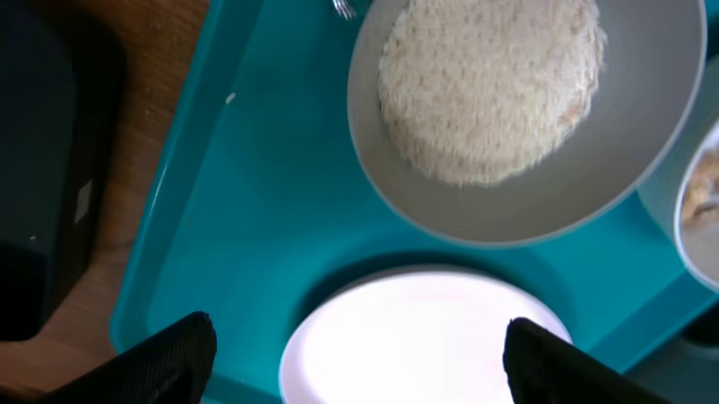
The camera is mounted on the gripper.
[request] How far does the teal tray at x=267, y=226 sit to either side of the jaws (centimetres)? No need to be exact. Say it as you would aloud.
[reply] Five centimetres to the left
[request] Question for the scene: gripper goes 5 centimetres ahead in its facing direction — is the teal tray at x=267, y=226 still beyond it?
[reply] Yes
